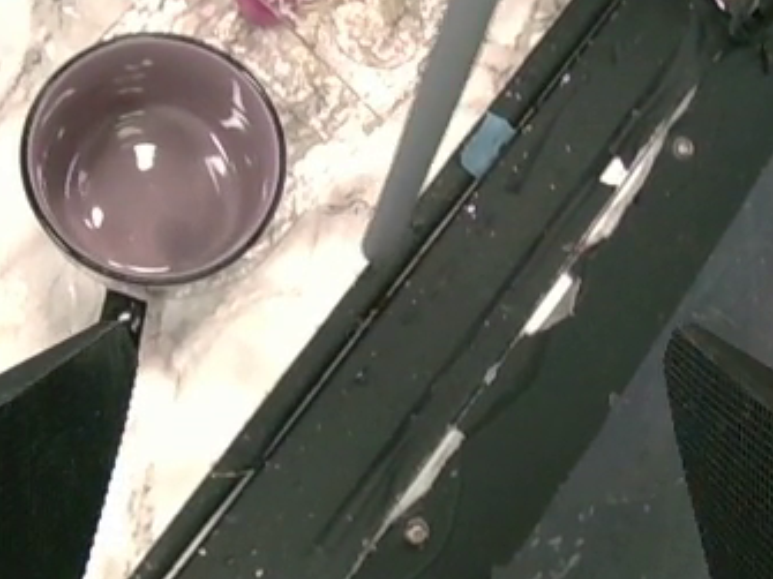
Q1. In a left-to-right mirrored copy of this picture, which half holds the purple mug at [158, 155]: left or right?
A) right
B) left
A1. A) right

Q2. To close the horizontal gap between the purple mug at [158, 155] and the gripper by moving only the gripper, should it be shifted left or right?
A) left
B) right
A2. A) left

